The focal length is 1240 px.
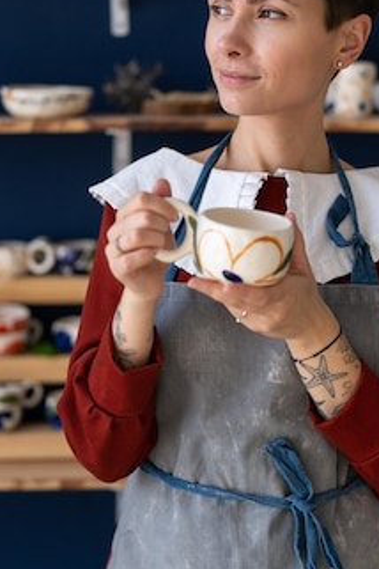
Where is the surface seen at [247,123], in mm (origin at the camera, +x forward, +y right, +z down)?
(1363, 63, -178)

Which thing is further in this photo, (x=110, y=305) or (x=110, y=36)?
(x=110, y=36)

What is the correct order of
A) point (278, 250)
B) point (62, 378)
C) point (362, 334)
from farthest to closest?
1. point (62, 378)
2. point (362, 334)
3. point (278, 250)

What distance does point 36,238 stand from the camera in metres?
2.41

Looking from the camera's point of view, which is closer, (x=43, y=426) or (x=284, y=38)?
(x=284, y=38)

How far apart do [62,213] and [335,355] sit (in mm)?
1271

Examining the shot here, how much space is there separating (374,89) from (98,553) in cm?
109

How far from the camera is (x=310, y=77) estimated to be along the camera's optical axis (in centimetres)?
126

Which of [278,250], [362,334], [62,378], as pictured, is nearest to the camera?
[278,250]

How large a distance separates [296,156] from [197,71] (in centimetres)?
105

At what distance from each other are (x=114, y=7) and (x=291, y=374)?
1.20m

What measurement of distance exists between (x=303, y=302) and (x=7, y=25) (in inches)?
53.5

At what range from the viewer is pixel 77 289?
7.64 feet

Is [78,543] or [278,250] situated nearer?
[278,250]

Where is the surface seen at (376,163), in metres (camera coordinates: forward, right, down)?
(2.41, 0.36, -0.23)

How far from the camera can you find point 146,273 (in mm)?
1168

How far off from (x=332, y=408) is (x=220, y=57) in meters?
0.37

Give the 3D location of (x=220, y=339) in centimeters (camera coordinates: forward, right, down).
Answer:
(133, 3, 6)

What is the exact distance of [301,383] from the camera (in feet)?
4.34

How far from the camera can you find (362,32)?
4.29ft

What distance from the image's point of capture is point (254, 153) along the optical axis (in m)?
1.36

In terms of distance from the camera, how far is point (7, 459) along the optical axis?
229 centimetres

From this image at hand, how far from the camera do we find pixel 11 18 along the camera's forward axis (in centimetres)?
234
